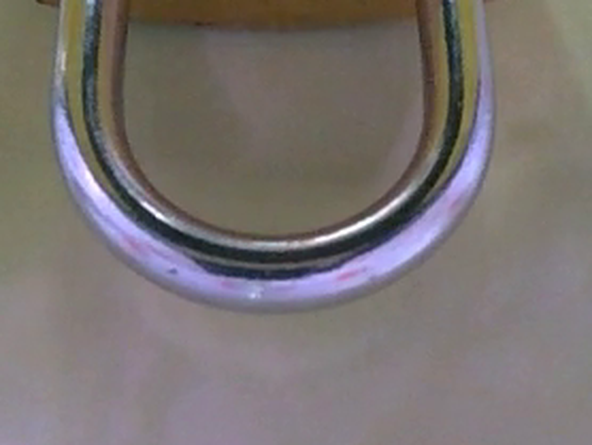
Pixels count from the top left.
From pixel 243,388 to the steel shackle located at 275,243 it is 14 mm.
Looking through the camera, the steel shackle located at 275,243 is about 67 mm away.
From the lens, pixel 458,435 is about 71 mm away.
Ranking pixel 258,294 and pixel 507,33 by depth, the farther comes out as pixel 507,33.
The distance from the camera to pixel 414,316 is 75 mm.
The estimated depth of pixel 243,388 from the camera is 72 mm.
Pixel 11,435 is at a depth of 70 mm.
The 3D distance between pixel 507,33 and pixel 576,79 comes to 9 mm.
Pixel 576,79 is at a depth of 86 mm.
